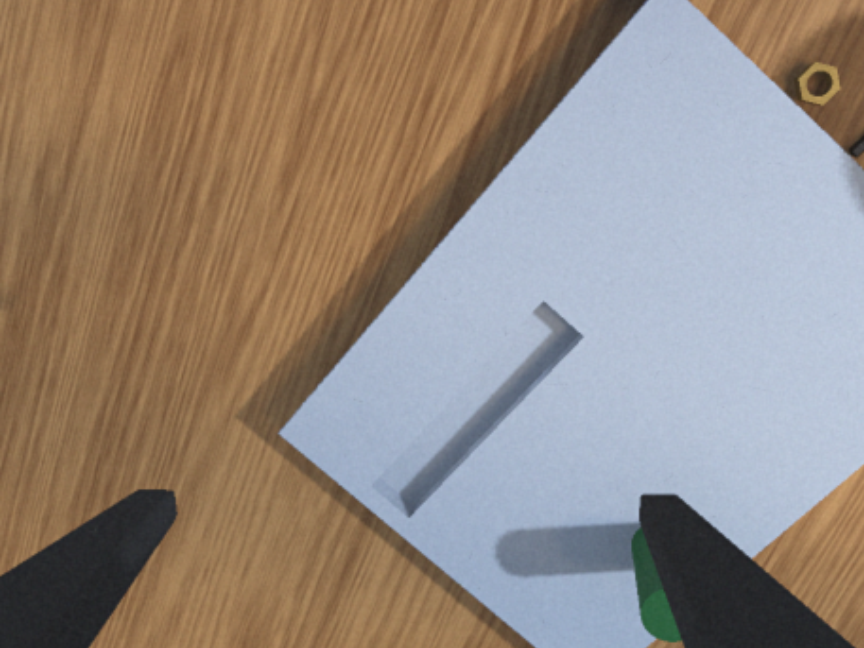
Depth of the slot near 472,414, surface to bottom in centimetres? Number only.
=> 1.0
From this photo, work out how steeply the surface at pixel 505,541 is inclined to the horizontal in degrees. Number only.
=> 0
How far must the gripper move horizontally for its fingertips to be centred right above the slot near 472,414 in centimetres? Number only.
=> 5.2
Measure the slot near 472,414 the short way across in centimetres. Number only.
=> 2.0
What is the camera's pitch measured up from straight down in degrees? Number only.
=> 17
